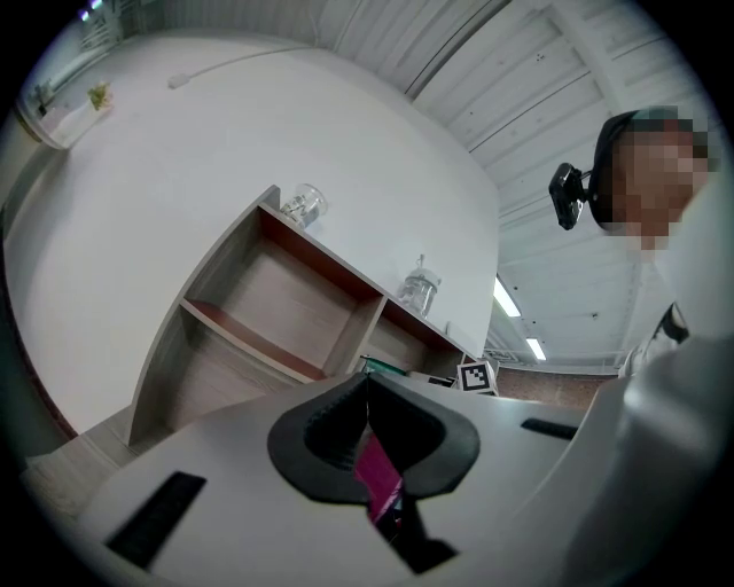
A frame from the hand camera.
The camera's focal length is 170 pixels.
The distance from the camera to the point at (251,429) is 0.047 meters.
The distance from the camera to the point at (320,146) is 0.479 meters.
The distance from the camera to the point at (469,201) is 0.855 meters.
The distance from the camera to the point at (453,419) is 0.055 meters.
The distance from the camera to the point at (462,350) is 0.434 meters.
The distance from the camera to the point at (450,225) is 0.705 meters.
